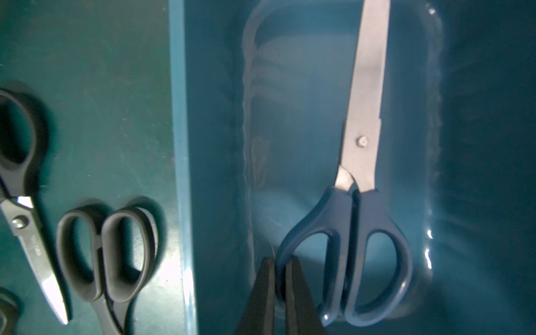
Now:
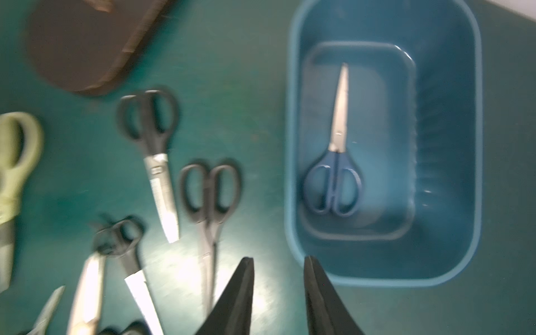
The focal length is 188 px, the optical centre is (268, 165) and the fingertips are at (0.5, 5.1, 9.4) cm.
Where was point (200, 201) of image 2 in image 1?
[95, 267]
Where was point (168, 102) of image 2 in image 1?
[24, 109]
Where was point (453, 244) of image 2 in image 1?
out of view
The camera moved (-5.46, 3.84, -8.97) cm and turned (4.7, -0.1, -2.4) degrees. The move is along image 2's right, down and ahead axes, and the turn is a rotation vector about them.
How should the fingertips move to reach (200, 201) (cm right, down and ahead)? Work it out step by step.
In image 1: (95, 267)
Lens distortion: small
Corrected for the turn = (95, 267) rotated by (-4.7, 0.1, 2.4) degrees = (83, 280)
Disparity in x = 83 − 200 = -117 px
Pixels from centre = 83 − 268 = -185 px
Depth = (focal length × move right − pixels from centre × move ahead) / disparity = (188 × (-5.46) − (-185) × (-8.97)) / (-117) = (-1026.48 − 1659.45) / (-117) = -2685.93 / (-117) = 23.0 cm
Right of the camera ≈ -8.3 cm
Down from the camera ≈ 4.0 cm
From the fingertips = (right, down, depth) − fingertips = (-8.3, 4.0, 23.0) − (0.5, 5.1, 9.4) = (-8.8, -1.1, 13.6) cm
Between the fingers? no
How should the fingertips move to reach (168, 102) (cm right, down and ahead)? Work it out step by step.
In image 1: (24, 109)
Lens distortion: small
Corrected for the turn = (24, 109) rotated by (-4.7, 0.1, 2.4) degrees = (33, 116)
Disparity in x = 33 − 168 = -135 px
Pixels from centre = 33 − 268 = -235 px
Depth = (focal length × move right − pixels from centre × move ahead) / disparity = (188 × (-5.46) − (-235) × (-8.97)) / (-135) = (-1026.48 − 2107.95) / (-135) = -3134.43 / (-135) = 23.2 cm
Right of the camera ≈ -12.3 cm
Down from the camera ≈ -7.4 cm
From the fingertips = (right, down, depth) − fingertips = (-12.3, -7.4, 23.2) − (0.5, 5.1, 9.4) = (-12.8, -12.5, 13.8) cm
Between the fingers? no
